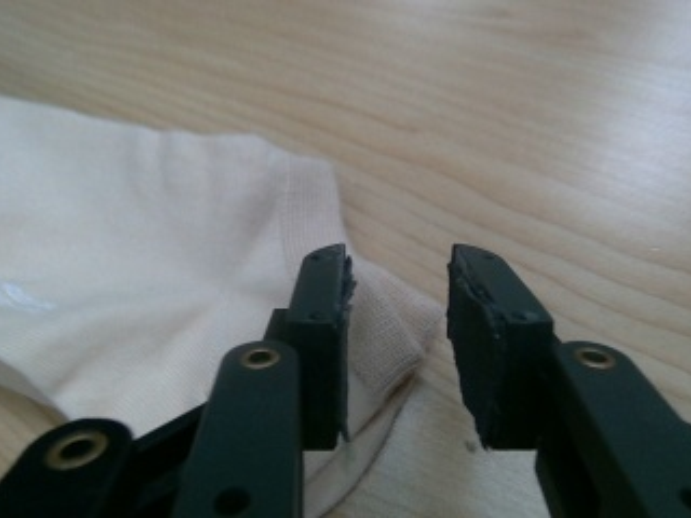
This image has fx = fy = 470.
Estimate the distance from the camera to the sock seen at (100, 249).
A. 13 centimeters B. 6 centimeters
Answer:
A
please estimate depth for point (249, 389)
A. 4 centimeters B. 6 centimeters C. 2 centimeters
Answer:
B
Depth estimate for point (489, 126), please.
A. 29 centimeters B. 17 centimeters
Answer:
B
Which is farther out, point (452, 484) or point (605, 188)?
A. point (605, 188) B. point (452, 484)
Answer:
A
